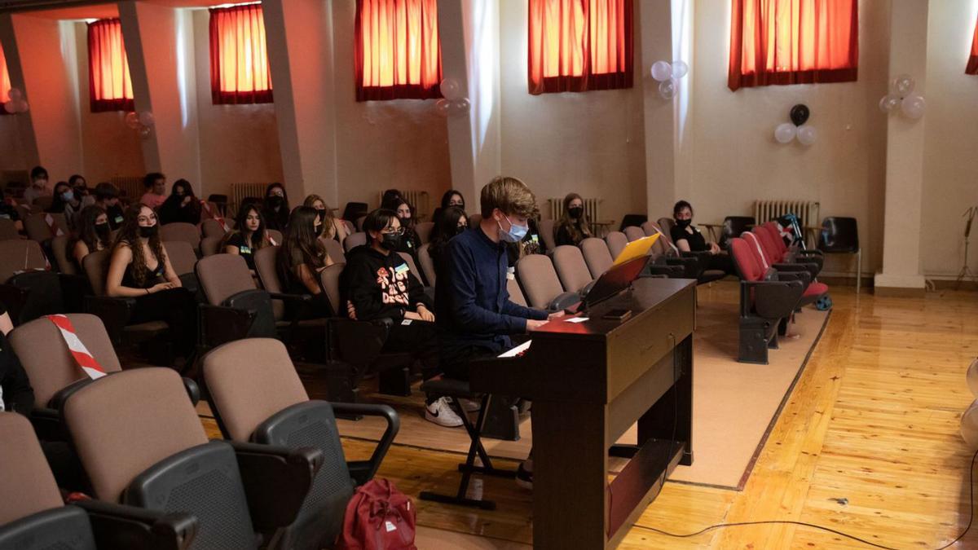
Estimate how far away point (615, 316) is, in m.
3.285
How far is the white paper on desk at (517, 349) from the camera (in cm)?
325.8
